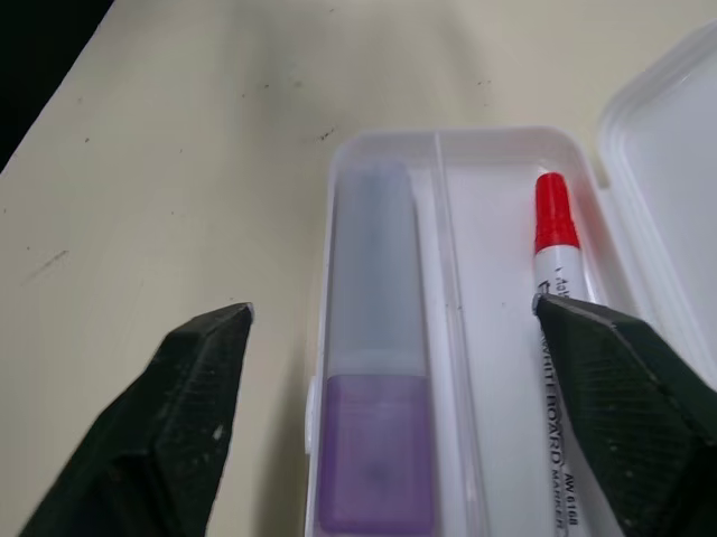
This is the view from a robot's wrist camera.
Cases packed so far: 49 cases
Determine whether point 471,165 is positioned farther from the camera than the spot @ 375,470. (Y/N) Y
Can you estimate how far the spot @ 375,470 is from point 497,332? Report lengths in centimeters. ~5.7 cm
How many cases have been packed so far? 49 cases
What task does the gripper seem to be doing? Handling items in an open case
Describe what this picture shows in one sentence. Two dark gripper fingers are held over an open white plastic case on a pale, marked surface, with a red-capped whiteboard marker in one compartment and a purple and translucent object in the other.
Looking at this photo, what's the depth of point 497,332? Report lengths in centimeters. I'd estimate 13.5 cm.
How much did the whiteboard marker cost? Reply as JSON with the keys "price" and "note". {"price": null, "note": "The price can't be told from the photo."}
